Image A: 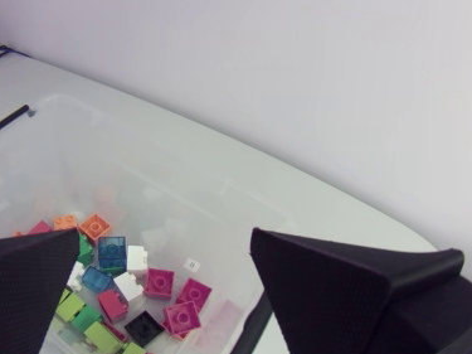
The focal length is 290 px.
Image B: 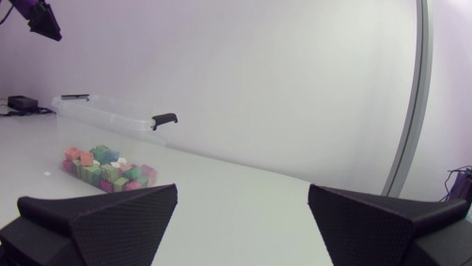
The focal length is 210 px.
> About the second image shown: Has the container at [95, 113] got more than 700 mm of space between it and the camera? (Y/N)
N
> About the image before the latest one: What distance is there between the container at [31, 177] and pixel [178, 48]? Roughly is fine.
Close to 344 mm.
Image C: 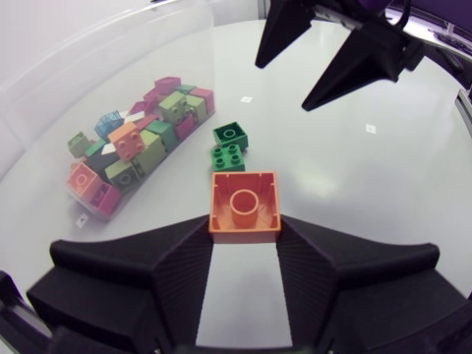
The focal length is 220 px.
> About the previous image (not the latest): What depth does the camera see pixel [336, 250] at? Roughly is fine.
It's about 77 mm away.
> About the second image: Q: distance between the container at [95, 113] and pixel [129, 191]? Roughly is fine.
Roughly 340 mm.
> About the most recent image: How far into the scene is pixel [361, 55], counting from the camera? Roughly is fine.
It's about 112 mm away.
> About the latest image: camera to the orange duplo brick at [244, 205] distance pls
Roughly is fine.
It's 103 mm away.
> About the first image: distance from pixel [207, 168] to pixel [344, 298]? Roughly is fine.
My estimate is 181 mm.
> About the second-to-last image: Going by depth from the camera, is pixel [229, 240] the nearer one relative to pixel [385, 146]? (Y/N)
Y
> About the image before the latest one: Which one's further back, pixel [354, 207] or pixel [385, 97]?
Looks like pixel [385, 97].
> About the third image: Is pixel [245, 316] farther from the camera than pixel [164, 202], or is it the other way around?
Pixel [164, 202], it's more distant.
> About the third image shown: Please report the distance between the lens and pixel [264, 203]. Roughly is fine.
I'd say 109 mm.
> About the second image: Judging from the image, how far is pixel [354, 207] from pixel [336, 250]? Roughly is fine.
About 27 mm apart.
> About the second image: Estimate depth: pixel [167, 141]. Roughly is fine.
Depth: 820 mm.
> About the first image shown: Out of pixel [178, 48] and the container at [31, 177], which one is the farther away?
I'd go with pixel [178, 48].
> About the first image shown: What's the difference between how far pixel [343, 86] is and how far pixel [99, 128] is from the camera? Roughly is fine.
It's 170 mm farther away.
